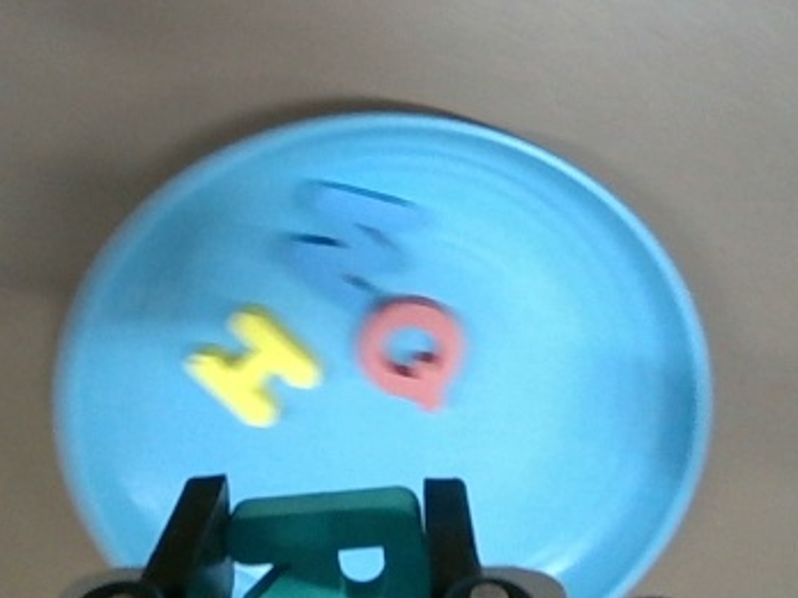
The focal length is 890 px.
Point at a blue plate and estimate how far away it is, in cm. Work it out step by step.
Location: (571, 412)
Edge pixels: (69, 316), (709, 391)
Size in pixels = √((709 − 69)² + (391 − 316)²) = 644 px
Real size ≈ 19.3 cm
Depth = focal length × real size / size in pixels = 890 × 19.3 / 644 = 26.7 cm
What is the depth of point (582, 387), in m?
0.289
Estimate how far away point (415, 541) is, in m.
0.146
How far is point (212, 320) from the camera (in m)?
0.280
